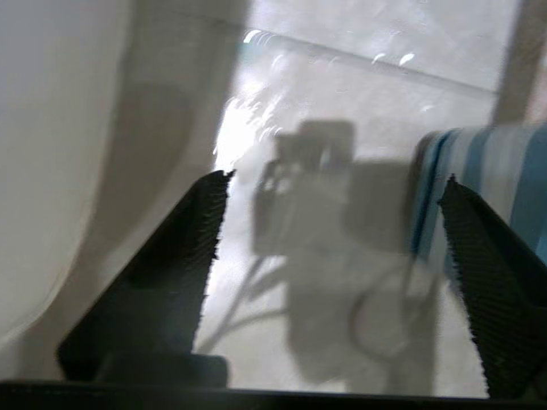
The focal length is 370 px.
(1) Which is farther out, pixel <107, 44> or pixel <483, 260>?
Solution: Pixel <107, 44>
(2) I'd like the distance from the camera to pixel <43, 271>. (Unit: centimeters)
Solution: 29.2 centimeters
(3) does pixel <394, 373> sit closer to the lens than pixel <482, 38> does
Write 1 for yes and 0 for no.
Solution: 0
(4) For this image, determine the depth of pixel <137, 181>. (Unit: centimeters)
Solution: 31.4 centimeters
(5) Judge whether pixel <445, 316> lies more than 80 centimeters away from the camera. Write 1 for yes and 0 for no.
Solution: 0
